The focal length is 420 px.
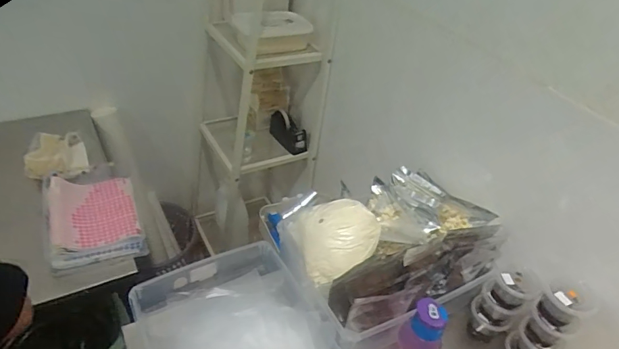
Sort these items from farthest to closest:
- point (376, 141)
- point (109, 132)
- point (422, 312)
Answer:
point (376, 141), point (109, 132), point (422, 312)

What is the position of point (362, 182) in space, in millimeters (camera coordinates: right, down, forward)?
(182, 27, 1461)

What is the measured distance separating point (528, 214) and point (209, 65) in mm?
912

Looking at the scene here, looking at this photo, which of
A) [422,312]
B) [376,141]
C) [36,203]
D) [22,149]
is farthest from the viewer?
[376,141]

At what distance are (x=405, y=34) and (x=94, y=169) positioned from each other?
817mm

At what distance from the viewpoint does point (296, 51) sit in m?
1.065

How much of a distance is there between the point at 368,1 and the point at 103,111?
0.766 meters

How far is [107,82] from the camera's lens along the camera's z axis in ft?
4.289

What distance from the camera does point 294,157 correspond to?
1292 mm

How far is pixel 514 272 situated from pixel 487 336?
0.162m

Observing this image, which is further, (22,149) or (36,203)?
(22,149)

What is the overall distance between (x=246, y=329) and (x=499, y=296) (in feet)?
1.542

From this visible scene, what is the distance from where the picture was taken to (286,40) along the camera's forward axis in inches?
40.42

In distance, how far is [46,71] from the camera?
1.146m

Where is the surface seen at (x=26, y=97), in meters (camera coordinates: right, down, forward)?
(-0.764, -0.209, 1.148)

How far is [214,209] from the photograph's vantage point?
4.908 feet

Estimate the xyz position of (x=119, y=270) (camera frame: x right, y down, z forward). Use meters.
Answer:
(-0.375, 0.191, 0.841)

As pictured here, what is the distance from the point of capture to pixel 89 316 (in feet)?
4.524

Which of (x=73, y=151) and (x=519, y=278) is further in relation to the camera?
(x=73, y=151)

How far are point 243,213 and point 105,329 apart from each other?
1.933 feet

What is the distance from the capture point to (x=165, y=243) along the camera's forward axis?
1.496m

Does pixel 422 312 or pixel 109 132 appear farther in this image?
pixel 109 132

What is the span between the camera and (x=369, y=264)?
27.60 inches
